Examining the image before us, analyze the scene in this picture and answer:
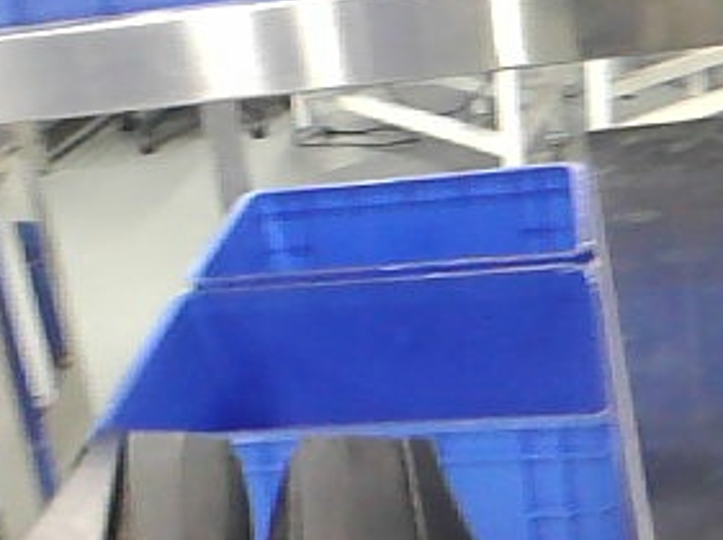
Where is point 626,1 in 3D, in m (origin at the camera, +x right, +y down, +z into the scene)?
(0.156, -0.160, 0.772)

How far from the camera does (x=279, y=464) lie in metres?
0.991

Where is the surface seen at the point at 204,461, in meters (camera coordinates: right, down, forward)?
(-0.013, 0.016, 0.108)

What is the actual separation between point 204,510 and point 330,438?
1.4 cm

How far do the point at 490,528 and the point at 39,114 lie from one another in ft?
1.633

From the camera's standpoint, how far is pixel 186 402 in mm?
1238

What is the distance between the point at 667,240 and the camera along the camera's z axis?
62.4cm

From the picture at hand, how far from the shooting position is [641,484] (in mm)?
442

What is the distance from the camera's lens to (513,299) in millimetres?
1335

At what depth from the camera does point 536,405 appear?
1348mm

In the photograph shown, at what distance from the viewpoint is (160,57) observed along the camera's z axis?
2.678ft

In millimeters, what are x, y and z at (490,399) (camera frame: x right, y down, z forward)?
(133, 135, 1345)

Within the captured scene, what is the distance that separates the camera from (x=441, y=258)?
5.557 ft

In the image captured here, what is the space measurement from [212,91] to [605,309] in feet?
1.159

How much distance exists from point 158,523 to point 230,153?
4.973ft

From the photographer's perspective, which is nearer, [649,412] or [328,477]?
[328,477]

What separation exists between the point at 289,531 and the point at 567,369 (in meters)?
1.268

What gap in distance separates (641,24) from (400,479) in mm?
711

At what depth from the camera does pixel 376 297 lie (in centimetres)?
132.0
